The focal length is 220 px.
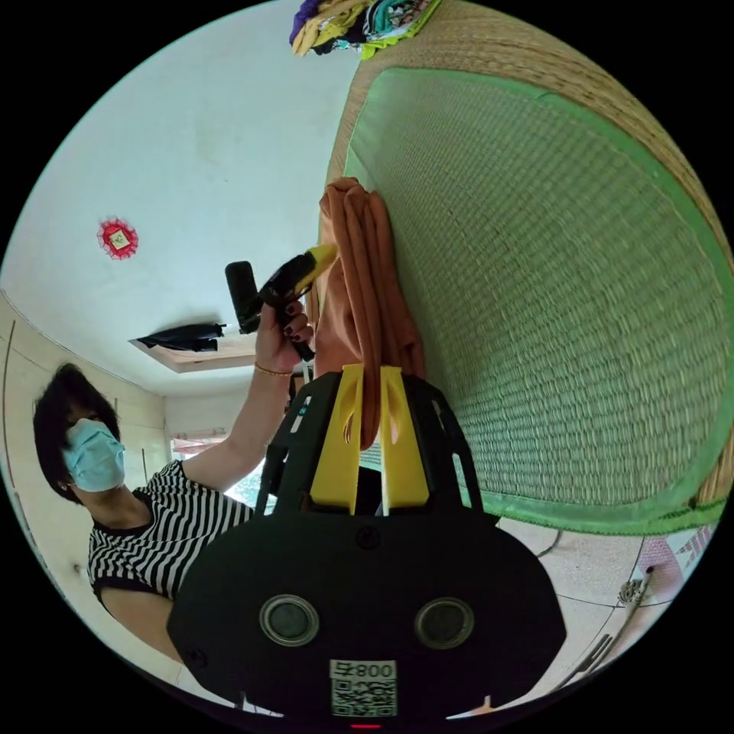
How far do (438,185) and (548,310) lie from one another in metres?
0.217

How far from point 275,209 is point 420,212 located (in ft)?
4.075

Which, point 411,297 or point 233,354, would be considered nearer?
point 411,297

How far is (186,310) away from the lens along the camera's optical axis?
1.591 metres

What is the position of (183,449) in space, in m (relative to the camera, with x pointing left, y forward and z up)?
(4.507, 3.783, -1.852)

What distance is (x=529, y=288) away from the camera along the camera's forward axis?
14.2 cm

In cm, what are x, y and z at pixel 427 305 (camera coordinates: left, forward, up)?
(-7.9, 28.9, 9.5)

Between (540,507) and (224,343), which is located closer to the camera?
(540,507)

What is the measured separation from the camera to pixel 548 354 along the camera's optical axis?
13.4cm

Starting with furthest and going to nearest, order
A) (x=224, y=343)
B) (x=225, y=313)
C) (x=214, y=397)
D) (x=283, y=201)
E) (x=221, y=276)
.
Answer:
(x=214, y=397), (x=224, y=343), (x=225, y=313), (x=221, y=276), (x=283, y=201)

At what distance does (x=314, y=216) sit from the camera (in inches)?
44.83

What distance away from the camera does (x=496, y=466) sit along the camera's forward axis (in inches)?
7.38

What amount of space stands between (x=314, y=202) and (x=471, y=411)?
55.75 inches

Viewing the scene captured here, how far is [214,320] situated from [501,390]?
101.80 inches

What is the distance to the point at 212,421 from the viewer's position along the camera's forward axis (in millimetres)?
4045

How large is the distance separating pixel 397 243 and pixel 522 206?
0.832ft

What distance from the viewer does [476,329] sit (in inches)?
8.21

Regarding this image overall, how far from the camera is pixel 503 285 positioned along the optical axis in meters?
0.167

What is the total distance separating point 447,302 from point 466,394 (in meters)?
0.113

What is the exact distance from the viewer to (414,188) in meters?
0.259

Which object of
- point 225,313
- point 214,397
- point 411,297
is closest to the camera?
point 411,297

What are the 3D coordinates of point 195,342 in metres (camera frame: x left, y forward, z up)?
(1.952, 1.913, 0.331)

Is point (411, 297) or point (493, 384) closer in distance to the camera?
point (493, 384)
